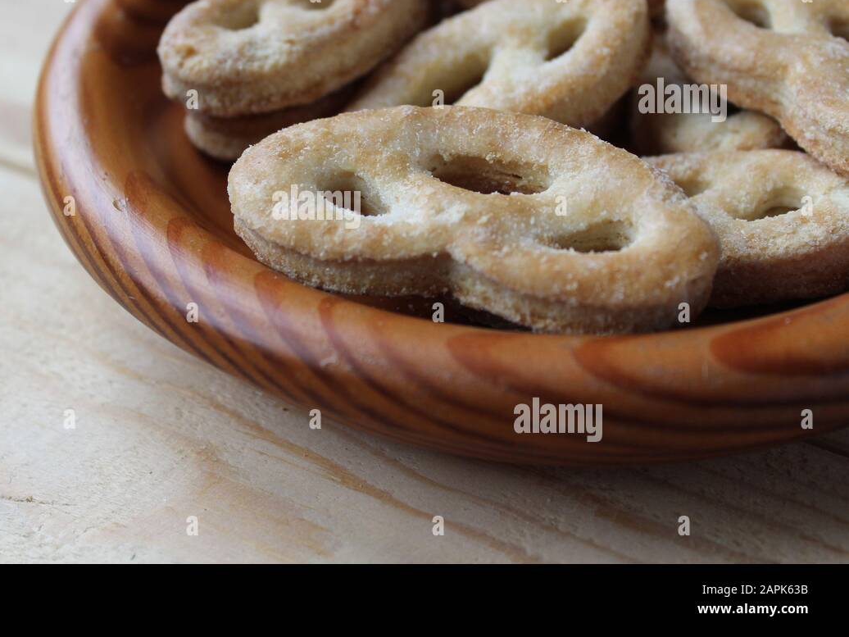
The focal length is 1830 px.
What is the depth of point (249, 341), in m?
0.207
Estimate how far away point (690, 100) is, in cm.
24.5
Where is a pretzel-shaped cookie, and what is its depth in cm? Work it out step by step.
Pixel: (479, 217)
Opposite edges: (228, 179), (718, 256)
Span in the image = √((718 − 228)² + (256 − 179)²) = 496 px
Actual span ≈ 5.8 cm
Distance from the camera = focal length × actual span ÷ span in the image = 1830 × 5.8 ÷ 496 = 21.4 cm
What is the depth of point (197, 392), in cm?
23.5
